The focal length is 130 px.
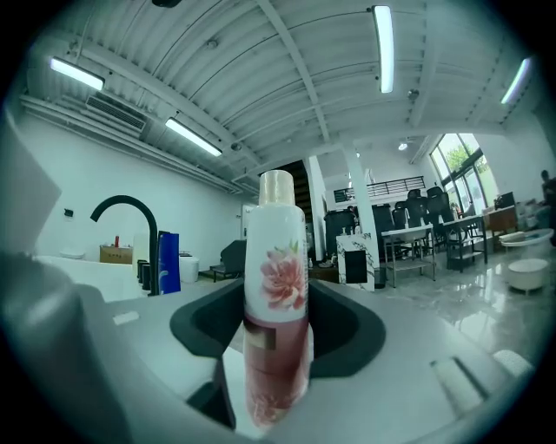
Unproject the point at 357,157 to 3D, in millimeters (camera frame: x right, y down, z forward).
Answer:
(1504, -1197, 2158)

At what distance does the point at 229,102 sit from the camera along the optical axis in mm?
1624

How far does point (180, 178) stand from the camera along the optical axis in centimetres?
279.2

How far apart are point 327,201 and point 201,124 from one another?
11.590 feet

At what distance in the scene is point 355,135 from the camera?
2169 millimetres

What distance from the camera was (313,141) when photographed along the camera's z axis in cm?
256.4

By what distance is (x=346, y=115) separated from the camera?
74.61 inches

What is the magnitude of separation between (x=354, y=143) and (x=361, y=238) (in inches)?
79.49

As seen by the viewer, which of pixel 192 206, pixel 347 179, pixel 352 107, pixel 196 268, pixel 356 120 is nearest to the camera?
pixel 352 107

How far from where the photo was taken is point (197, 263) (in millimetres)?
2446

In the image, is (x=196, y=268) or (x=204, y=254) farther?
(x=204, y=254)

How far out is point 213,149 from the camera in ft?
7.291

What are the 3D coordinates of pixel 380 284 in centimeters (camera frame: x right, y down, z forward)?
(145.5, 93.2, 150.0)

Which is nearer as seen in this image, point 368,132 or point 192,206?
point 368,132

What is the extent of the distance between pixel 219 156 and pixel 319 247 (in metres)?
3.051

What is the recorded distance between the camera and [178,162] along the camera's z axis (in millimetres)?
2370

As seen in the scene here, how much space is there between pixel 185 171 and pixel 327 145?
3395 mm

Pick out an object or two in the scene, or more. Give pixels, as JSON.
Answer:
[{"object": "bottle", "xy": [277, 285]}]
